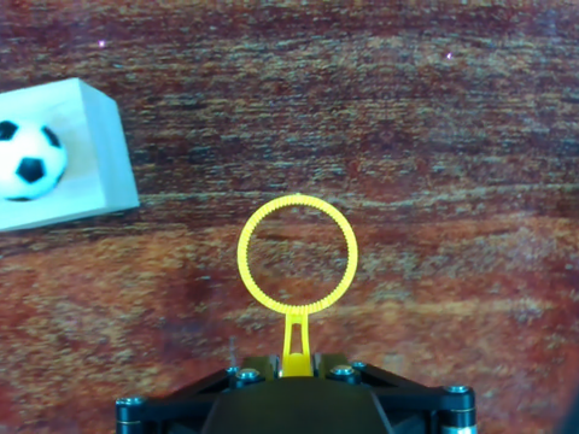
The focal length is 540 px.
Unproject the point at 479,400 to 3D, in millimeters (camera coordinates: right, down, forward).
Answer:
(110, 106, 313)

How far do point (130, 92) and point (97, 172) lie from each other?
0.075 meters

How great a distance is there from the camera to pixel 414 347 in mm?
311

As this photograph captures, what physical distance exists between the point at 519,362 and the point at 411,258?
8.7cm

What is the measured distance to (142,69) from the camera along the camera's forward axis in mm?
300

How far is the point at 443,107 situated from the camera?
0.306 meters

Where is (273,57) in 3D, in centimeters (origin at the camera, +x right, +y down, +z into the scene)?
(-0.9, -8.8, 30.2)

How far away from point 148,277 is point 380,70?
6.83 inches

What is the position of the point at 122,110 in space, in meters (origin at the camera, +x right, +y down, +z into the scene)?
(-0.091, -0.058, 0.301)

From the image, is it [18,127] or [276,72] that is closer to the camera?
[18,127]

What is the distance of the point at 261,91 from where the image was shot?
11.93 inches

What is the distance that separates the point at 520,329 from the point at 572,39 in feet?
0.549

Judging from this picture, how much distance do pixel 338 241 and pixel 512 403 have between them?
13.9 cm

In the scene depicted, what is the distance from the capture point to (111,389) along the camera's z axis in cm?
30.7

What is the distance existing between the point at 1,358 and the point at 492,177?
0.958ft

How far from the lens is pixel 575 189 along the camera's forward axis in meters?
0.310

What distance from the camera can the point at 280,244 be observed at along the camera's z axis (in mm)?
307

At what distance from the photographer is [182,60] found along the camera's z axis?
0.987 feet

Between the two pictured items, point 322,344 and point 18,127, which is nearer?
point 18,127

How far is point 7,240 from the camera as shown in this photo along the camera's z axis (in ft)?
0.990
